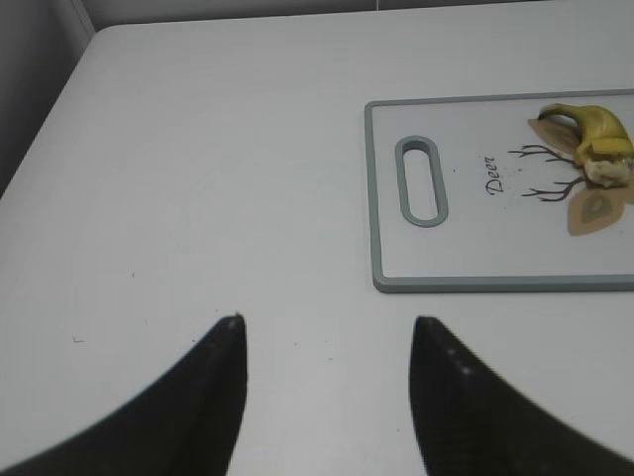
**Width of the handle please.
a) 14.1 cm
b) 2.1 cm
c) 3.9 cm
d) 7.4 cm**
c) 3.9 cm

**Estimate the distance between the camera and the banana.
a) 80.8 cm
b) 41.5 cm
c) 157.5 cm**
b) 41.5 cm

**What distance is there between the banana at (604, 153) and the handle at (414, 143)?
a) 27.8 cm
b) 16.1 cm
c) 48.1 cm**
b) 16.1 cm

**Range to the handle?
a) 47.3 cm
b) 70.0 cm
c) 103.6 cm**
a) 47.3 cm

